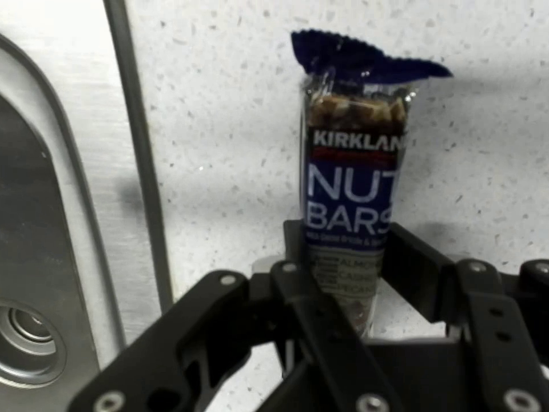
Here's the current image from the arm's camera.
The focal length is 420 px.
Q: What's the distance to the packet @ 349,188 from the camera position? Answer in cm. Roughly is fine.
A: Around 13 centimetres.
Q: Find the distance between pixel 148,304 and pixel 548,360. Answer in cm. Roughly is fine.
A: Around 17 centimetres.
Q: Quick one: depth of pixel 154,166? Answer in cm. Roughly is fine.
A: Around 18 centimetres.
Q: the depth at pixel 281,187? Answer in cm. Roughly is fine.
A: Around 18 centimetres.
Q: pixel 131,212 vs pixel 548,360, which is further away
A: Pixel 131,212.
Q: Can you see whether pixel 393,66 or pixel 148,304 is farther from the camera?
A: Pixel 148,304.
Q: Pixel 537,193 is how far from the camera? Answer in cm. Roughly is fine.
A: Around 17 centimetres.
